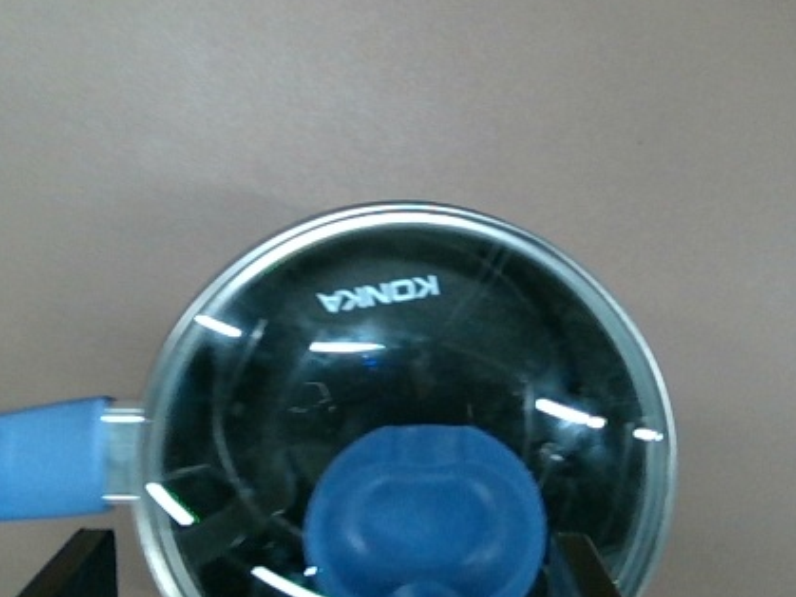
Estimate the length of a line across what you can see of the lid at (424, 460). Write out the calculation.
Real size ≈ 17.3 cm
Opposite edges: (141, 460), (673, 460)
Size in the image = 673 - 141 = 532 px
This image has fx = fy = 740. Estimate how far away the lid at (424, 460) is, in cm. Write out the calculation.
Distance = focal length · real size / size in the image = 740 · 17.3 / 532 = 24.1 cm
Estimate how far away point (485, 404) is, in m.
0.22
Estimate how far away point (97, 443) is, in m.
0.24
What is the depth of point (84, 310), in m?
0.31
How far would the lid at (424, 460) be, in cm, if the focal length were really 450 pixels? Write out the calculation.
Distance = focal length · real size / size in the image = 450 · 17.3 / 532 = 14.6 cm
